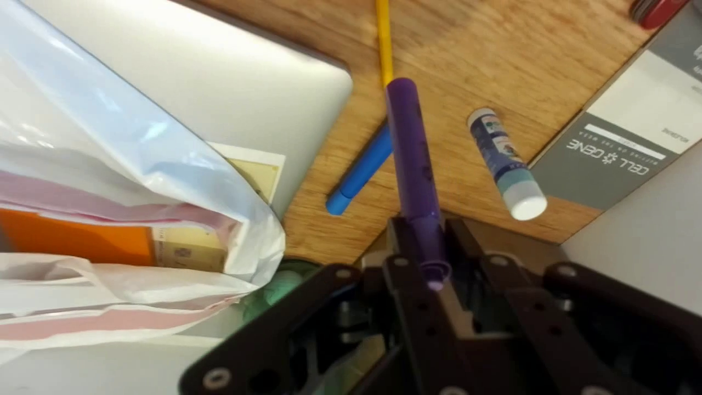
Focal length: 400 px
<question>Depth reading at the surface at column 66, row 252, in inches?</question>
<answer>12.1 inches</answer>
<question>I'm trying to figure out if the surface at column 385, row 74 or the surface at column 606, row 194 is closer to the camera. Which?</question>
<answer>the surface at column 385, row 74</answer>
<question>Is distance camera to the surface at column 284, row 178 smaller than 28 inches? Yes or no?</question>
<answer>yes</answer>
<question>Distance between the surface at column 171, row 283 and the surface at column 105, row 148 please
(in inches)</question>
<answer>5.2 inches</answer>
